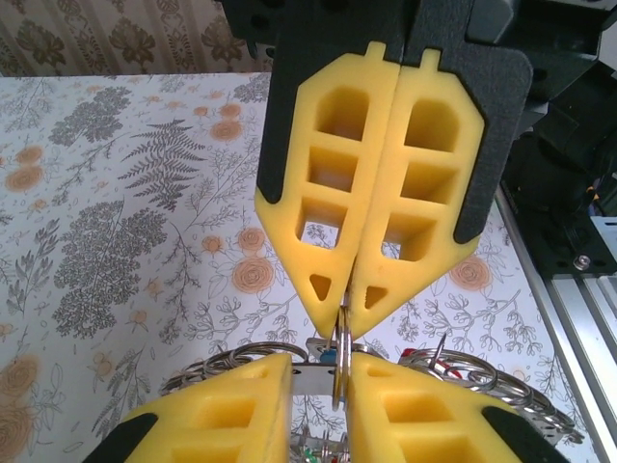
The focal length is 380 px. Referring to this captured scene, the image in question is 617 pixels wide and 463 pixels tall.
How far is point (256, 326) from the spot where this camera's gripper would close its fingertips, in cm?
23.9

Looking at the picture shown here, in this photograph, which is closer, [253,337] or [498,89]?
[498,89]

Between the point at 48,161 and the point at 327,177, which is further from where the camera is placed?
the point at 48,161

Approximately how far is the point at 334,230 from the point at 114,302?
0.217 m

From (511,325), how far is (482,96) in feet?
0.980

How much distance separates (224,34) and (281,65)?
56.7cm

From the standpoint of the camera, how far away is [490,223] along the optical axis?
1.265 feet

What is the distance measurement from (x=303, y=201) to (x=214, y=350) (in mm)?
260

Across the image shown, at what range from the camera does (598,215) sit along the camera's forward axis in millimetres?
397

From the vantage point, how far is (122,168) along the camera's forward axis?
44.1cm

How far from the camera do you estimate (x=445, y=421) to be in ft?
0.202

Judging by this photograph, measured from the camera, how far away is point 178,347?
1.022 feet

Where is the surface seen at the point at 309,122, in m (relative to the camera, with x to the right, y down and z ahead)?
(0.000, -0.024, 0.082)

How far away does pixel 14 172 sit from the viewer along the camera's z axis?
438 mm

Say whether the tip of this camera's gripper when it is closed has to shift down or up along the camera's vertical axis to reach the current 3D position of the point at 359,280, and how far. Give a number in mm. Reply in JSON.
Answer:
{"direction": "up", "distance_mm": 23}

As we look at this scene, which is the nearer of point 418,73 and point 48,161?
point 418,73

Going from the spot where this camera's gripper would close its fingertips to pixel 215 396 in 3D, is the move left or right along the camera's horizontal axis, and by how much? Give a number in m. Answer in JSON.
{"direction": "left", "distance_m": 0.020}

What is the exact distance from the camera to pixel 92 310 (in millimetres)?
333

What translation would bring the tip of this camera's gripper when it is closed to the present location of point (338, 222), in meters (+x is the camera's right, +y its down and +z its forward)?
(0.005, -0.037, 0.000)

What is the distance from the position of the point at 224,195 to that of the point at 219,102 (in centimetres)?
17.4

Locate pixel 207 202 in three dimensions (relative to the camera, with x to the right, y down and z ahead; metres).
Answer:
(-0.113, -0.033, 0.407)

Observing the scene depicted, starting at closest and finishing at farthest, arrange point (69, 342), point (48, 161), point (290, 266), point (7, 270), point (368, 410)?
point (368, 410) → point (290, 266) → point (69, 342) → point (7, 270) → point (48, 161)

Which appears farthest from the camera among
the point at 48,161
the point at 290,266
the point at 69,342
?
the point at 48,161

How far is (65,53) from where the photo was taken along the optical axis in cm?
59.0

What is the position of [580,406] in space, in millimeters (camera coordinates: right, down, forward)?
(204, 132, 281)

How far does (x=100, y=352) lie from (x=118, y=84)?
40.9cm

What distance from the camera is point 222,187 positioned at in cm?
42.0
